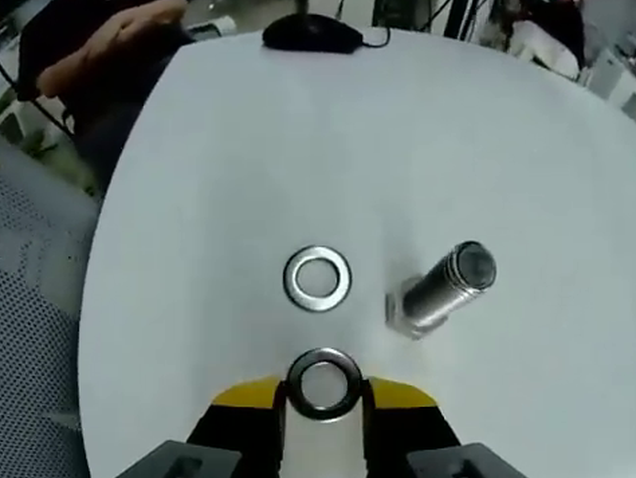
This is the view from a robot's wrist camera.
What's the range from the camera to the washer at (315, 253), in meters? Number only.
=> 0.159
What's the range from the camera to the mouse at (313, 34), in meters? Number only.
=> 0.239
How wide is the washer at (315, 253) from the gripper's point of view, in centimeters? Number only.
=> 3.6
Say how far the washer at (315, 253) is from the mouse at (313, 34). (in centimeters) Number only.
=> 25.1
